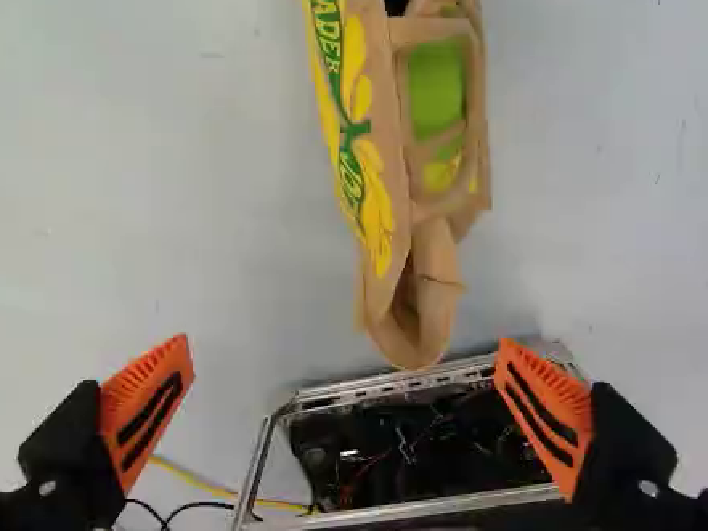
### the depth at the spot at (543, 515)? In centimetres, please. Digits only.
45.4

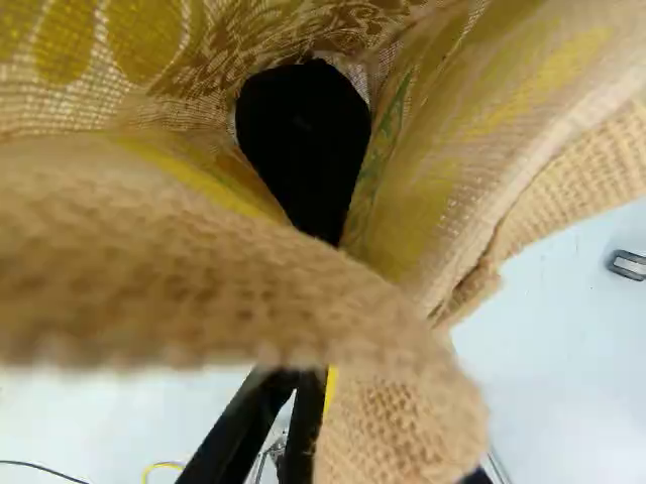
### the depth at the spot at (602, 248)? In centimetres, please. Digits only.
52.5

